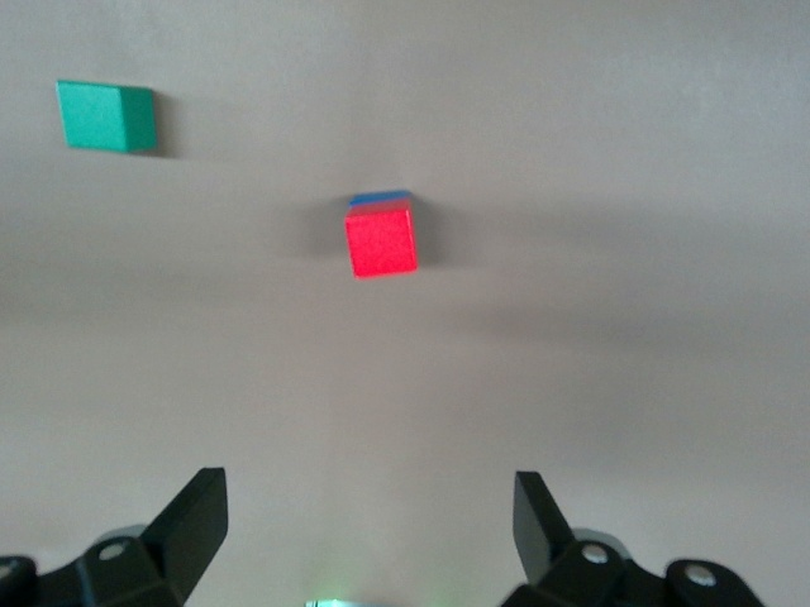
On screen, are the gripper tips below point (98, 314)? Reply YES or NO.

YES.

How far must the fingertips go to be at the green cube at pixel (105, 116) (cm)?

About 37.4cm.

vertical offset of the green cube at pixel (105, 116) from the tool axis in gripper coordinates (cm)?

Up 18.1cm.

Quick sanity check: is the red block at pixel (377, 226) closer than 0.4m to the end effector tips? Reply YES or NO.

YES.

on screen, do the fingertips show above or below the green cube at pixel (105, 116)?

Below.

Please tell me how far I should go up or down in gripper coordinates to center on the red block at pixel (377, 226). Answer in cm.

Up 9.4cm.

